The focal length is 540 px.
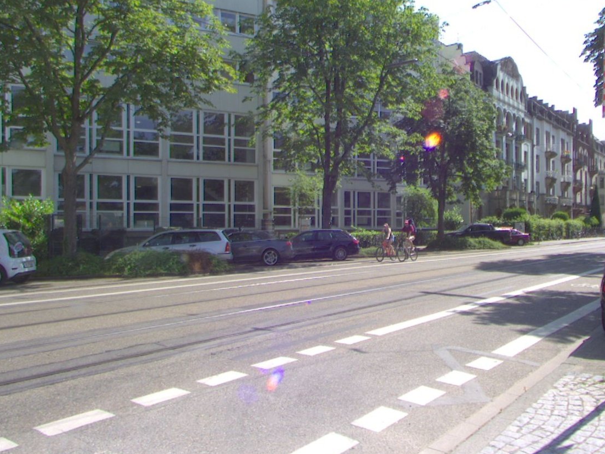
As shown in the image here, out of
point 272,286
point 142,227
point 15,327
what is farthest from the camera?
point 142,227

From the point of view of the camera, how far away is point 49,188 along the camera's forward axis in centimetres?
2692

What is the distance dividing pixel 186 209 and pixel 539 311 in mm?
24520

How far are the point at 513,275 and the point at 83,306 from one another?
464 inches

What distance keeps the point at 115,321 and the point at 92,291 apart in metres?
5.07

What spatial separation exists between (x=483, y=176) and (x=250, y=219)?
60.2 ft

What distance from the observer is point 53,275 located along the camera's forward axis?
17.0m

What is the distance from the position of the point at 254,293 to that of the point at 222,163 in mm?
21098

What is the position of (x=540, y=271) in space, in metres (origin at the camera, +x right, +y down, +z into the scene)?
(7.83, 1.41, 17.20)

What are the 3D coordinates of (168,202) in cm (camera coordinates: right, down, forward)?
(-737, -132, 3075)

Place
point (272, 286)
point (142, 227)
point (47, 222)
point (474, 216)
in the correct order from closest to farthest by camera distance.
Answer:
point (272, 286) → point (47, 222) → point (142, 227) → point (474, 216)

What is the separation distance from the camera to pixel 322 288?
490 inches

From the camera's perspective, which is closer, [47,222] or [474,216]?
[47,222]

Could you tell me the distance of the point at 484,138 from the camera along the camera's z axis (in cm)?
3871

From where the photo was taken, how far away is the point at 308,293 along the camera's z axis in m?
11.7

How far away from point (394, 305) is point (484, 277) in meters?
6.24

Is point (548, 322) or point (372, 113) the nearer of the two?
point (548, 322)

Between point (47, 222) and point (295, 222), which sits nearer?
point (47, 222)

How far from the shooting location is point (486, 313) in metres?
8.81

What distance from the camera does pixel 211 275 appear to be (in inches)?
696

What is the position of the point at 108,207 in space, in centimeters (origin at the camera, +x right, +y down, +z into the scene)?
(-1103, -108, 3203)

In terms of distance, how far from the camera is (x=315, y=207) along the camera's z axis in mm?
38357

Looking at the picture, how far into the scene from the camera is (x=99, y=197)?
2946 centimetres
